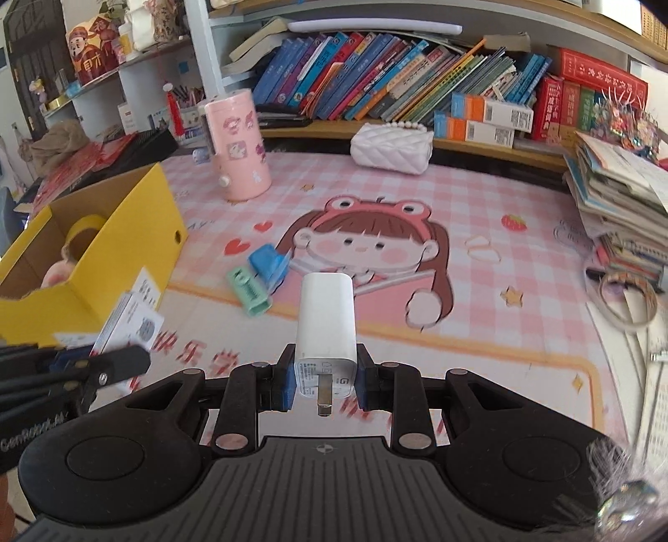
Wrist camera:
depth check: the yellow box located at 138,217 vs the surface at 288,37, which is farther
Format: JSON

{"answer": "surface at 288,37"}

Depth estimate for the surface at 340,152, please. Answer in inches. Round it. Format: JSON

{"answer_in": 22}

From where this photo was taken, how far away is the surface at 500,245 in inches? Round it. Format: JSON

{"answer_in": 13}

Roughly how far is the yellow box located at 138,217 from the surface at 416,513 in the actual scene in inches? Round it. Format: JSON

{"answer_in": 14}

